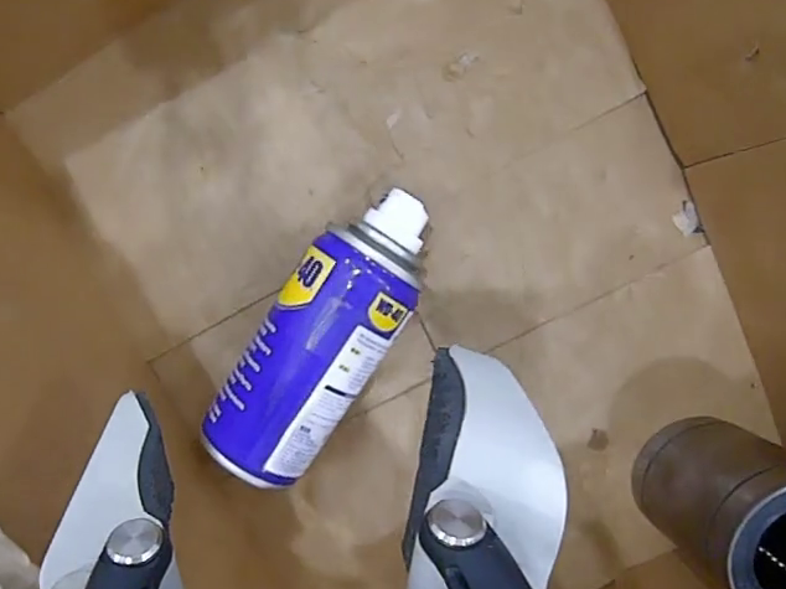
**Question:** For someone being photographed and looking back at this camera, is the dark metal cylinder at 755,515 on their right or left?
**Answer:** left

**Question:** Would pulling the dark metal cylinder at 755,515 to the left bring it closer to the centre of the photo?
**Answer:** yes

